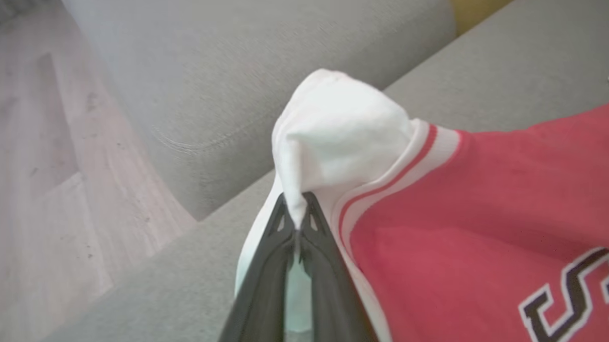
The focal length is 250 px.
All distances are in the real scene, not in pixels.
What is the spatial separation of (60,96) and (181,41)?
3.658 ft

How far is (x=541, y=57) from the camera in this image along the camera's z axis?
0.256 metres

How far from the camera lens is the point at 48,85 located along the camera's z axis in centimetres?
111.5

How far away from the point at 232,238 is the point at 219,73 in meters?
0.238

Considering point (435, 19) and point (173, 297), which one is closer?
point (173, 297)

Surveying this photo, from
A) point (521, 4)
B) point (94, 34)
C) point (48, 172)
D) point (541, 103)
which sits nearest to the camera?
point (541, 103)

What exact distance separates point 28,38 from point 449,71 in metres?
2.539

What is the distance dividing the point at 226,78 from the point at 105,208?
2.029ft

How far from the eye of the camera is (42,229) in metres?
0.651

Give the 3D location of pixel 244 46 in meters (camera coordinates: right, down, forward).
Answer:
(-0.084, -0.176, 0.351)

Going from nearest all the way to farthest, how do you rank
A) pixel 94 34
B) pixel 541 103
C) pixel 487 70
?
pixel 541 103 → pixel 487 70 → pixel 94 34

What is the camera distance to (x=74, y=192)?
713 millimetres

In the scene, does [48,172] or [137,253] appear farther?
[48,172]

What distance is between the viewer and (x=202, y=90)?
32.0cm

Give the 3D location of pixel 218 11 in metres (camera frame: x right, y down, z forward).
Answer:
(-0.144, -0.267, 0.412)

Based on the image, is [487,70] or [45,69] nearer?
[487,70]

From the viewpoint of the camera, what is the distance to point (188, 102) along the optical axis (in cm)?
31.6

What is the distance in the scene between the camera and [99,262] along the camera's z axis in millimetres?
576

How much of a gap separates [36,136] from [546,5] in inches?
58.84

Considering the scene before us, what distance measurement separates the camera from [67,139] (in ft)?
2.819

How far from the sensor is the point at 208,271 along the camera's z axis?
175 millimetres

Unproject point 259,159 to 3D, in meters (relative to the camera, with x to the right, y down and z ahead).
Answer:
(-0.058, -0.015, 0.322)

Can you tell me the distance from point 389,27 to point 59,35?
2.077 m
